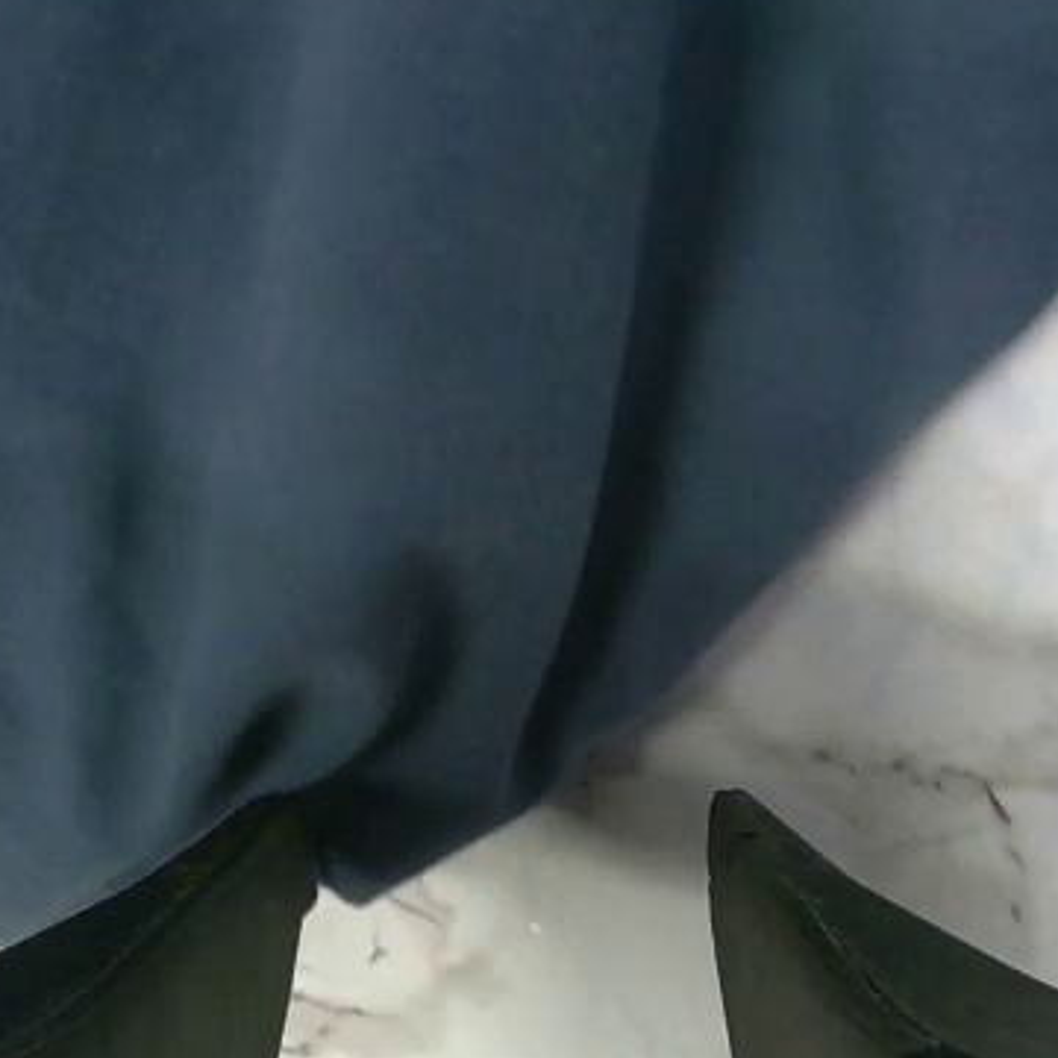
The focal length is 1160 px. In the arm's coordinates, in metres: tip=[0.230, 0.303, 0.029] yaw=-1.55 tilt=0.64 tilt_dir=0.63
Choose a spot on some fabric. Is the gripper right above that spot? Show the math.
Fabric: at (177, 386)
Where the gripper would land: (501, 823)
Offset right in the image ≈ -0.022 m
Offset up in the image ≈ 0.057 m
Image right, in the arm's axes = (cos(yaw), sin(yaw)) = (cos(-1.55), sin(-1.55)) = (0.021, -1.000)
Image up, in the arm's axes = (-sin(yaw), cos(yaw)) = (1.000, 0.021)
Move = offset right * image right + offset up * image up = -0.022 * (0.021, -1.000) + 0.057 * (1.000, 0.021) = (0.057, 0.023) m
New position = tip + move = (0.230, 0.303) + (0.057, 0.023) = (0.287, 0.326) m
Length of the move = sqrt(0.057^2 + 0.023^2) = 0.061 m
Lined up (within 0.02 m)? 0.061 >= 0.02, so no
